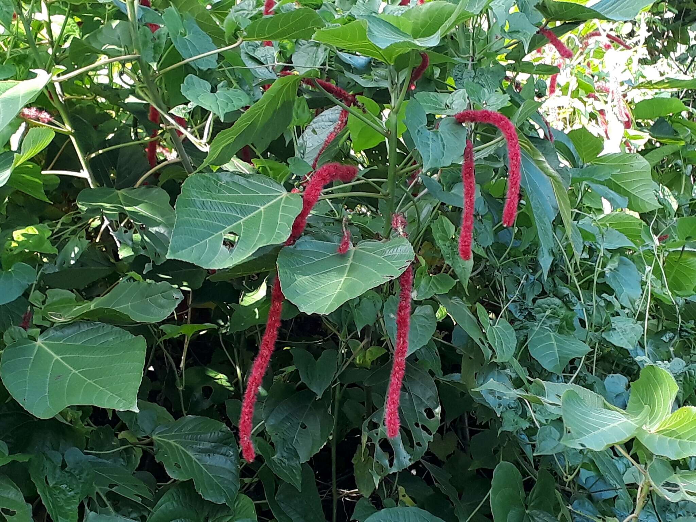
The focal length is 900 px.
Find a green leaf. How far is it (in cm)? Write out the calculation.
Pixel: (124, 305)
Opposite edges: (49, 314), (183, 296)
Size in the image = √((183 - 49)² + (314 - 296)²) = 135 px
Actual size ≈ 16.0 cm
Distance = focal length · actual size / size in the image = 900 · 16.0 / 135 = 106.7 cm
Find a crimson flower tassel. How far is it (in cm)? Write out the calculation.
Pixel: (279, 298)
Opposite edges: (241, 453), (327, 165)
Size in the image = √((327 - 241)² + (453 - 165)²) = 301 px
Actual size ≈ 32.6 cm
Distance = focal length · actual size / size in the image = 900 · 32.6 / 301 = 97.5 cm
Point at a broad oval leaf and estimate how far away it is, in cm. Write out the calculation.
Pixel: (337, 270)
Opposite edges: (280, 282), (413, 256)
Size in the image = √((413 - 280)² + (282 - 256)²) = 136 px
Actual size ≈ 14.2 cm
Distance = focal length · actual size / size in the image = 900 · 14.2 / 136 = 94.0 cm
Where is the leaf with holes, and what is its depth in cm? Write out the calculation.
Pixel: (229, 218)
Opposite edges: (172, 235), (300, 198)
Size in the image = √((300 - 172)² + (235 - 198)²) = 133 px
Actual size ≈ 14.1 cm
Distance = focal length · actual size / size in the image = 900 · 14.1 / 133 = 95.4 cm
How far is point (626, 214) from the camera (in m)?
1.326
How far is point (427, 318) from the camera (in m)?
1.112
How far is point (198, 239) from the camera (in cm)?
92.8
